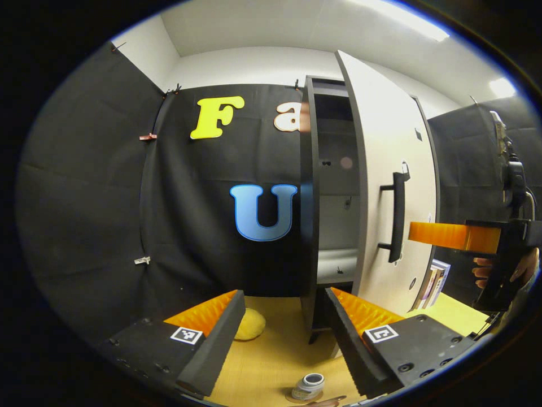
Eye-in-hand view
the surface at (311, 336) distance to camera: 492mm
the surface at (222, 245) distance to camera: 861mm
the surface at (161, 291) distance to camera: 794mm
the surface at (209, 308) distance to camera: 107mm
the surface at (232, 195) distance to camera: 865mm
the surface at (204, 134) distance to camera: 858mm
